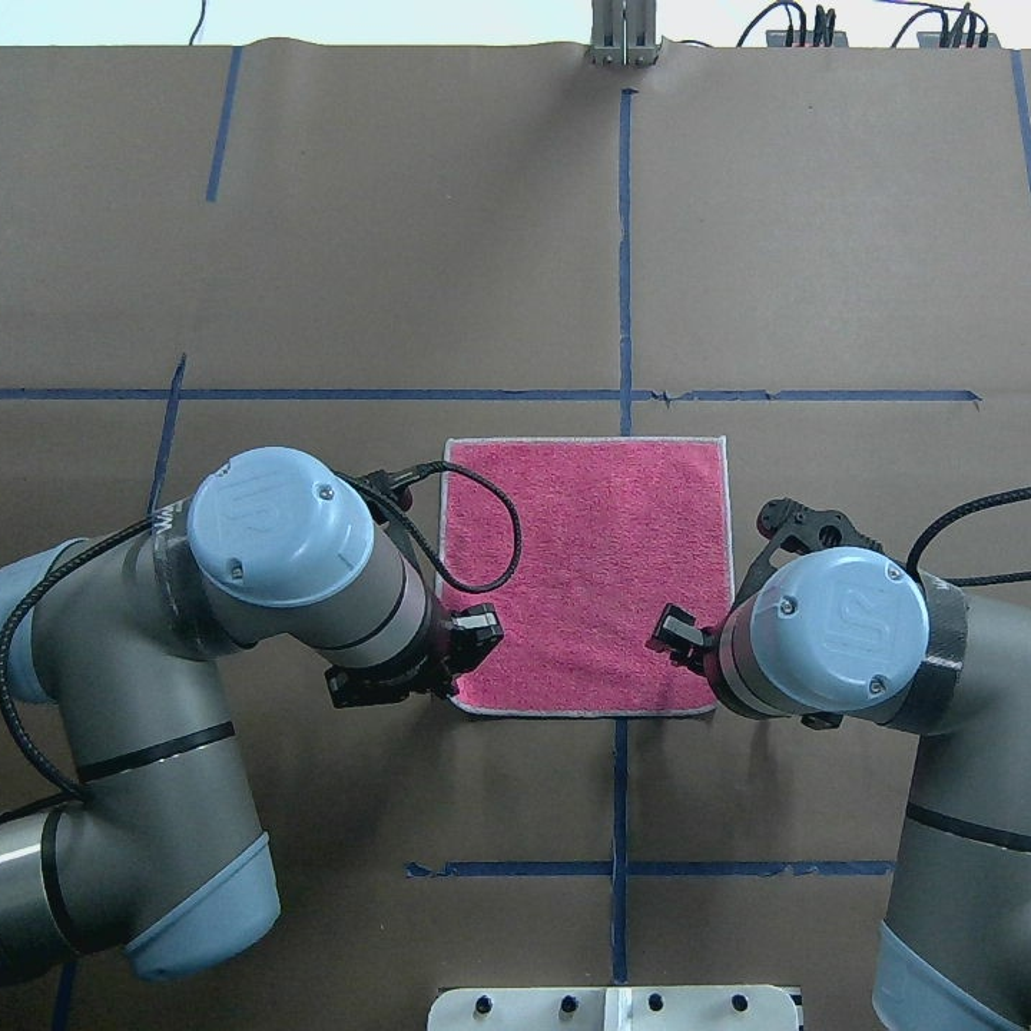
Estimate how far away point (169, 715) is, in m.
0.489
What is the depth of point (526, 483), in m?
0.862
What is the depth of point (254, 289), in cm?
93.2
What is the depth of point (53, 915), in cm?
46.9
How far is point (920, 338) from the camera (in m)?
0.924
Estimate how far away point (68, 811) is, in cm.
49.2
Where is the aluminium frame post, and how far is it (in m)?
(623, 33), 0.992 m
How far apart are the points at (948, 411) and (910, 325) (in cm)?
9.3
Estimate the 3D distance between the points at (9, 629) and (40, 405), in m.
0.495
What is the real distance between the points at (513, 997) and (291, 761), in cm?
24.9
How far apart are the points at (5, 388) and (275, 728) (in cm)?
40.9
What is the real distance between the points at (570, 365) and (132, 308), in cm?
41.3
